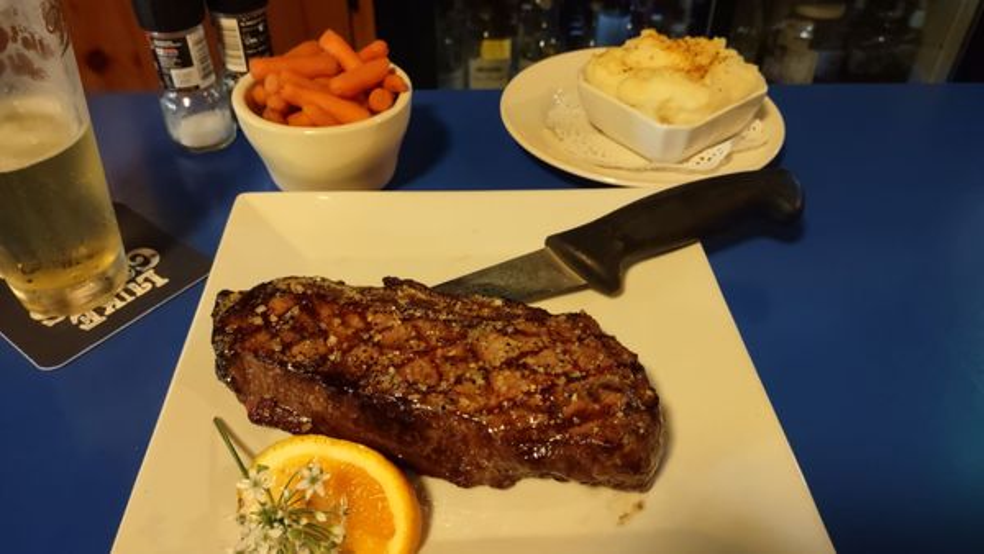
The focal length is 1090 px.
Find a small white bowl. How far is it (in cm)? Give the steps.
Pixel: (661, 133)
Edge pixels: (587, 118), (747, 125)
Size in pixels = sqrt((747 - 587)^2 + (125 - 118)^2) = 160 px
True size ≈ 8.9 cm
Depth = focal length * true size / size in pixels = 1090 * 8.9 / 160 = 60.6 cm
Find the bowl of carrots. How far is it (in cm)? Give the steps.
Pixel: (325, 113)
Edge pixels: (233, 107), (409, 120)
Size in pixels = sqrt((409 - 233)^2 + (120 - 107)^2) = 176 px
True size ≈ 9.2 cm
Depth = focal length * true size / size in pixels = 1090 * 9.2 / 176 = 57.0 cm
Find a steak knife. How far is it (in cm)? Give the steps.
Pixel: (638, 235)
Edge pixels: (438, 290), (796, 182)
Size in pixels = sqrt((796 - 438)^2 + (290 - 182)^2) = 374 px
True size ≈ 17.9 cm
Depth = focal length * true size / size in pixels = 1090 * 17.9 / 374 = 52.2 cm
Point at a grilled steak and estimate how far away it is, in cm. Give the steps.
Pixel: (441, 379)
Edge pixels: (215, 333), (661, 425)
Size in pixels = sqrt((661 - 215)^2 + (425 - 333)^2) = 455 px
True size ≈ 18.4 cm
Depth = focal length * true size / size in pixels = 1090 * 18.4 / 455 = 44.1 cm
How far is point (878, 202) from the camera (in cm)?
61.5
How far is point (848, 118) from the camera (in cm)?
69.0
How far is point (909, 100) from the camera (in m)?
0.71
